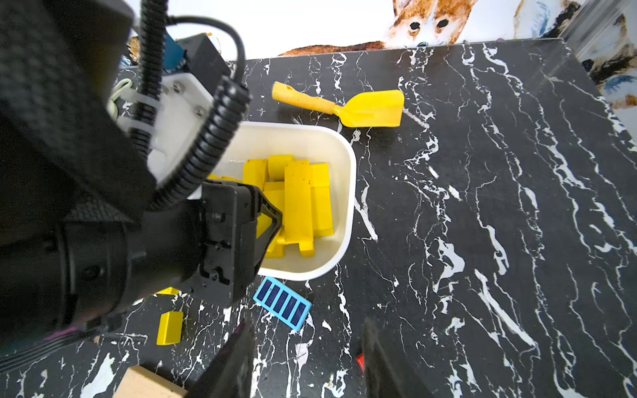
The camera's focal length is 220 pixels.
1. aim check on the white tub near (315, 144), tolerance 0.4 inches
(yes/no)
no
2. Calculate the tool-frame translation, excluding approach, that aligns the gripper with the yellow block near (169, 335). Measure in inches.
5.8 inches to the left, 5.3 inches down
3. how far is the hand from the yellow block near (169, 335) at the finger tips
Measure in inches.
approx. 8.6 inches
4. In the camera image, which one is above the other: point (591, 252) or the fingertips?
point (591, 252)
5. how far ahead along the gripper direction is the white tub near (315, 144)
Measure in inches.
approx. 8.5 inches
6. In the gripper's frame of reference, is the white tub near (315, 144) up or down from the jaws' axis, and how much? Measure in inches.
0.9 inches up
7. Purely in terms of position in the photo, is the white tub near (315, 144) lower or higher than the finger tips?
higher
